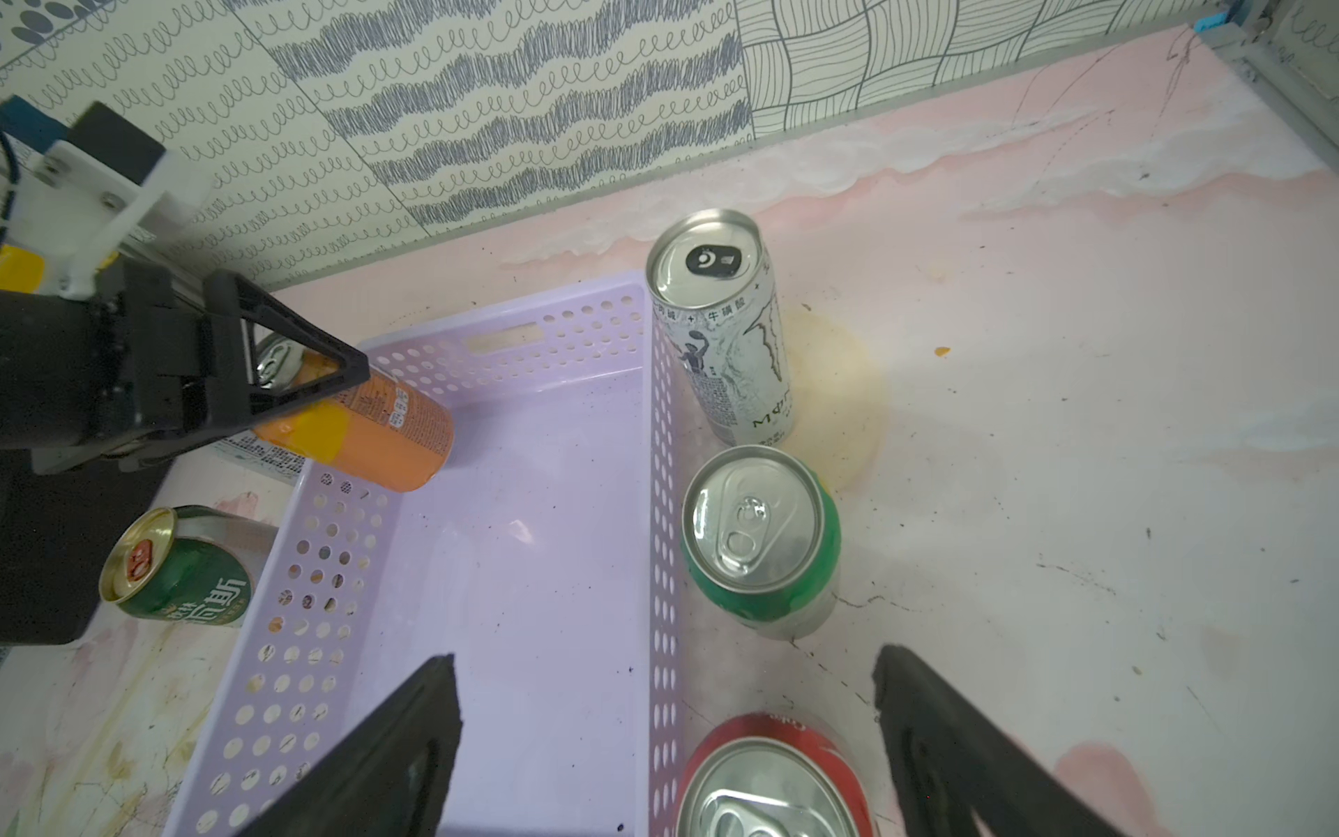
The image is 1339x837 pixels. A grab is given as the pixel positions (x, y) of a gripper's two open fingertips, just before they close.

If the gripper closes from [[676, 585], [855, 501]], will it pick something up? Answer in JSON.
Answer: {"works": true}

